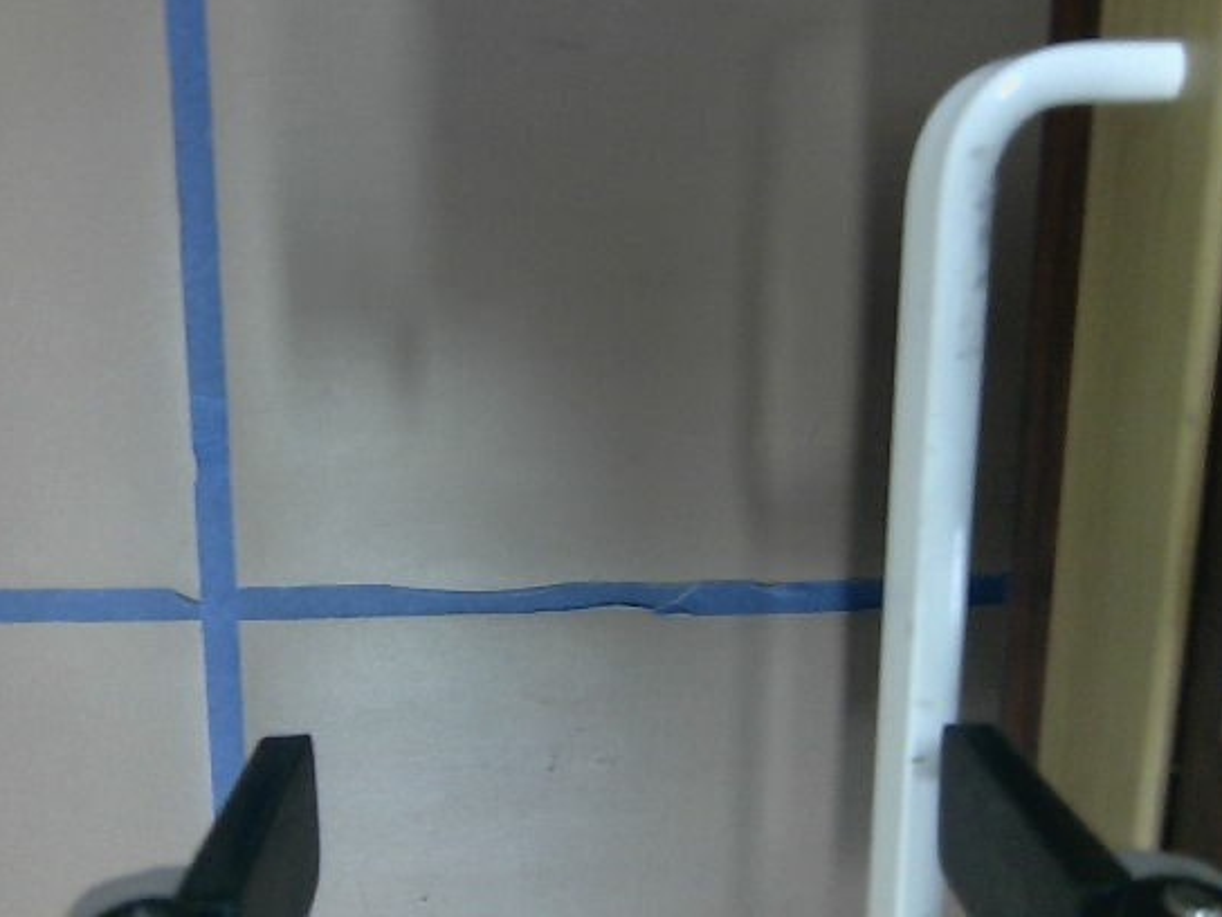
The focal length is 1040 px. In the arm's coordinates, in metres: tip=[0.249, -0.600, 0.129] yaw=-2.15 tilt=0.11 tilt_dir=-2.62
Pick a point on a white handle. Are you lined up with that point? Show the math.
White handle: pixel (933, 515)
Where the gripper would land: (537, 501)
Error right in the picture ≈ 0.056 m
Error up in the picture ≈ 0.031 m
Picture right, in the arm's axes = (cos(yaw), sin(yaw)) = (cos(-2.15), sin(-2.15)) = (-0.547, -0.837)
Picture up, in the arm's axes = (-sin(yaw), cos(yaw)) = (0.837, -0.547)
Move = error right · picture right + error up · picture up = 0.056 · (-0.547, -0.837) + 0.031 · (0.837, -0.547) = (-0.005, -0.064) m
Target = tip + move = (0.249, -0.600) + (-0.005, -0.064) = (0.244, -0.664) m
Length of the move = √((-0.005)² + (-0.064)²) = 0.064 m
Lined up (within 0.02 m)? 0.064 ≥ 0.02, so no
